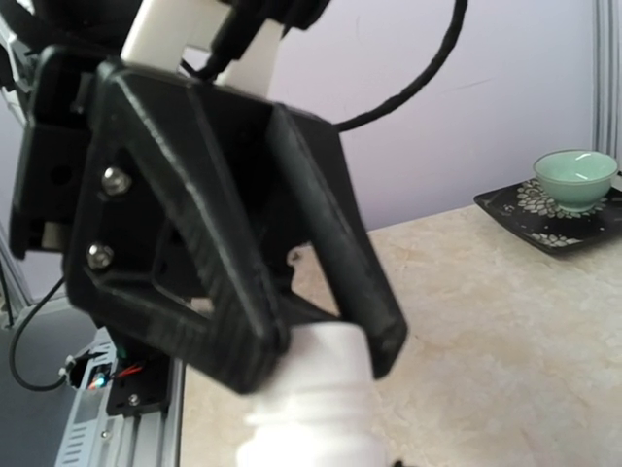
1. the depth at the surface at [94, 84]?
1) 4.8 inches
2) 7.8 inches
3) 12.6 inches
1
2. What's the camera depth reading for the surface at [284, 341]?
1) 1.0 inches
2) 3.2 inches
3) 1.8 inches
2
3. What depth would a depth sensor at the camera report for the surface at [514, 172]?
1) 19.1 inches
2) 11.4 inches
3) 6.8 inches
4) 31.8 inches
4
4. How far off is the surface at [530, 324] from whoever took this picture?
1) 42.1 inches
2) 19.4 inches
2
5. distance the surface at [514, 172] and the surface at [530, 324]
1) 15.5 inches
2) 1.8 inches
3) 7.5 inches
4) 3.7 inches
1
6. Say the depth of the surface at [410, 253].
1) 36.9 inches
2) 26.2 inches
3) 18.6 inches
2
